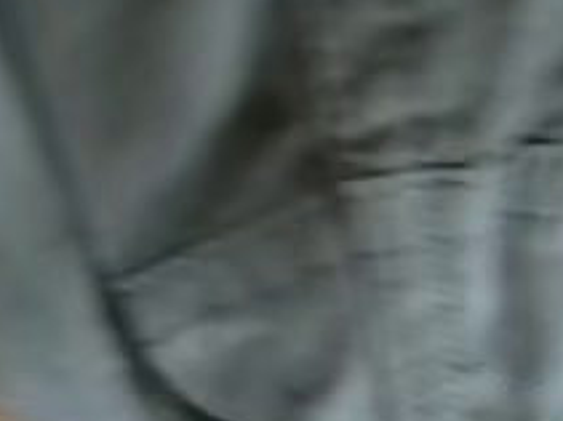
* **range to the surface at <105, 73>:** 0.11 m
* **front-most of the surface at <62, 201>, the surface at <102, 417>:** the surface at <62, 201>
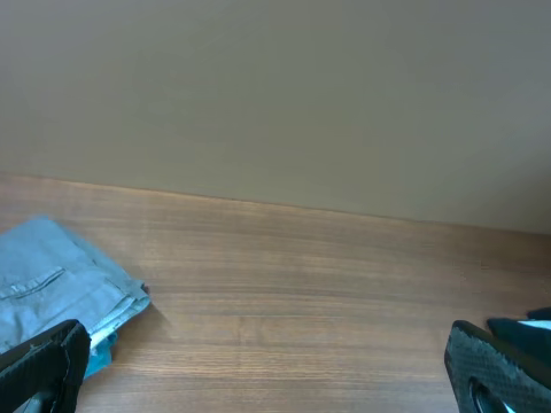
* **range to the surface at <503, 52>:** 0.58 m
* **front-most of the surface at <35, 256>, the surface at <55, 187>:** the surface at <35, 256>
